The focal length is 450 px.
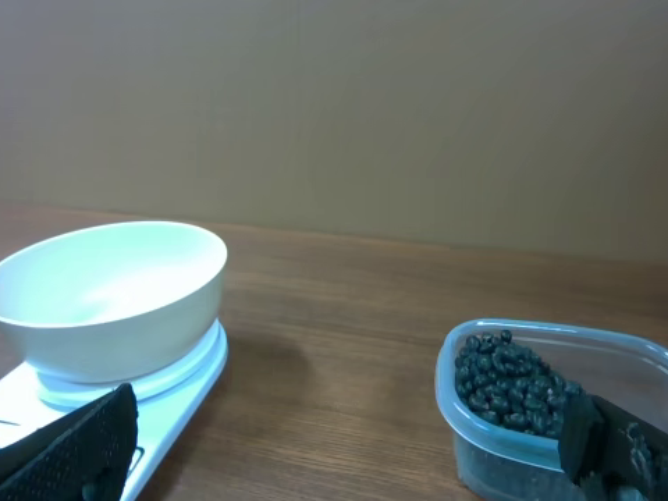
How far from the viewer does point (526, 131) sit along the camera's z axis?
1.769 ft

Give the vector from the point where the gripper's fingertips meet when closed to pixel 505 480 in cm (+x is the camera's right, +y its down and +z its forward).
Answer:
(9.6, 10.0, 16.2)

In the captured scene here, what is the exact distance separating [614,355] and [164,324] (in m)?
0.305

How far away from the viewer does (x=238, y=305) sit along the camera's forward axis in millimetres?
482

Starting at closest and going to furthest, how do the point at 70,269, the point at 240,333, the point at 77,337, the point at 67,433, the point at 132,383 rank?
the point at 67,433 < the point at 77,337 < the point at 132,383 < the point at 70,269 < the point at 240,333

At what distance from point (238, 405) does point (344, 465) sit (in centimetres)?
9.8

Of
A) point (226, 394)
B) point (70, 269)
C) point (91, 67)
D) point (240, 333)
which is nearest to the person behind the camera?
point (226, 394)

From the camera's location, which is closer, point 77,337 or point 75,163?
point 77,337

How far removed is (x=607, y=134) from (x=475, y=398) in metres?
0.423

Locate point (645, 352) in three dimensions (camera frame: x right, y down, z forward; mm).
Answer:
(211, 69, 294)

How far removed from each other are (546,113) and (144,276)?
0.478 m

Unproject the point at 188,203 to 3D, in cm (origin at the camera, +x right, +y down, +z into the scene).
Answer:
(-22.1, -7.1, 70.2)

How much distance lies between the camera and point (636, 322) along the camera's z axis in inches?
17.50

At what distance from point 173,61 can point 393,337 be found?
1.554ft

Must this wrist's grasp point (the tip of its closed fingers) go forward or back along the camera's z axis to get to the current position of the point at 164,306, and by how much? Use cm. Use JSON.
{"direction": "forward", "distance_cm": 19.3}

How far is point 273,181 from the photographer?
0.652 metres

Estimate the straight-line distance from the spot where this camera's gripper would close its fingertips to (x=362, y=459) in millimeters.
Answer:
236

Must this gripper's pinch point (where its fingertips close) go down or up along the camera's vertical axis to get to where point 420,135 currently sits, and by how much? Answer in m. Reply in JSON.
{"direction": "up", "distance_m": 0.182}

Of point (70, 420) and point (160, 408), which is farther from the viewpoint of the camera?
point (160, 408)

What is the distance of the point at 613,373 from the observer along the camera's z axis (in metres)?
0.306

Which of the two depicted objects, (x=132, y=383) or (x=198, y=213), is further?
(x=198, y=213)

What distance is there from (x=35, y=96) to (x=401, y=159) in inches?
21.89

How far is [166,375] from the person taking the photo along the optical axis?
0.326 metres

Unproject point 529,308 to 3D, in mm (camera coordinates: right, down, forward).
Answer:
(209, 62, 471)

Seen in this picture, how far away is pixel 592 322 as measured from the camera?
0.446 m

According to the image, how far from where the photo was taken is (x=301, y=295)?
1.636 feet

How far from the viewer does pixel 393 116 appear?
57.3cm
